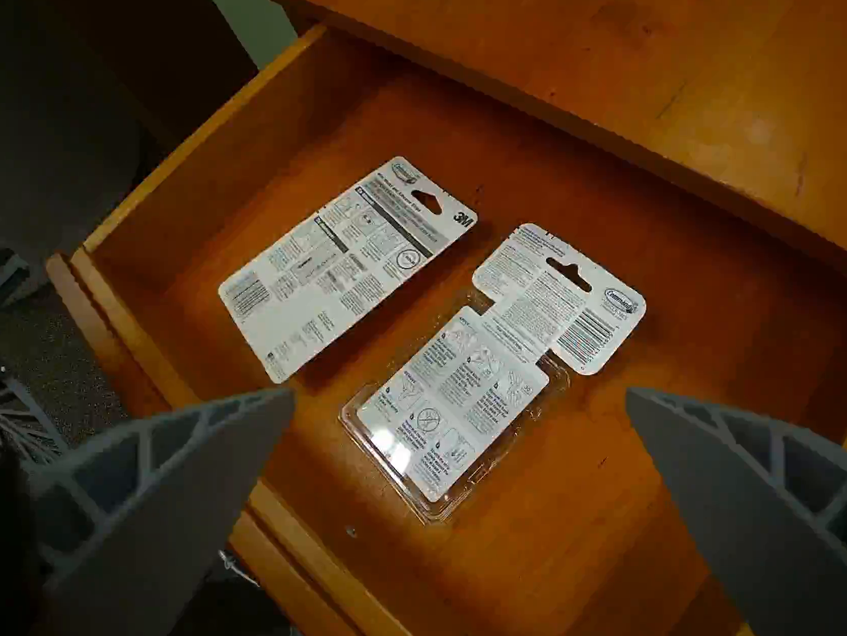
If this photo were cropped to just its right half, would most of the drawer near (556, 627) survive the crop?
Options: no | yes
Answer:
yes
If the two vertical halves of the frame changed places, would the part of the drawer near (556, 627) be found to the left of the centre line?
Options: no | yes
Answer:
yes
